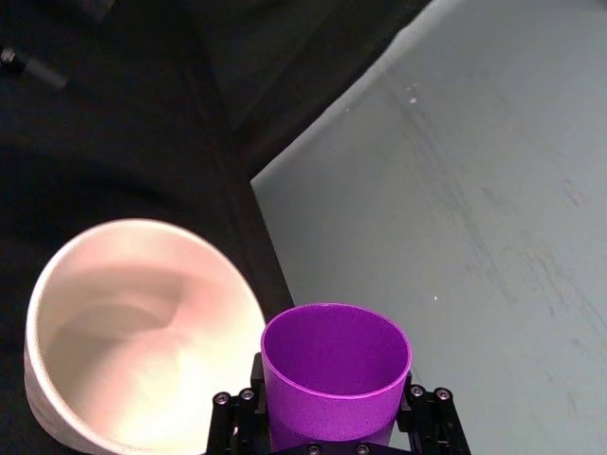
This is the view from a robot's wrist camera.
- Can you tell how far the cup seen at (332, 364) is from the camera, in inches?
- About 6.3 in from the camera.
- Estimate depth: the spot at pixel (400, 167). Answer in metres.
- The spot at pixel (400, 167) sits about 0.679 m away.
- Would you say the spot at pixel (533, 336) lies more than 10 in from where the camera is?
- Yep
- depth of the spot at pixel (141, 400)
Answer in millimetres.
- About 235 mm.
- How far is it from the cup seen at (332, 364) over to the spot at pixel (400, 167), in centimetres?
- I get 57.1 cm.
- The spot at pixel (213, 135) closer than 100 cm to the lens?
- Yep
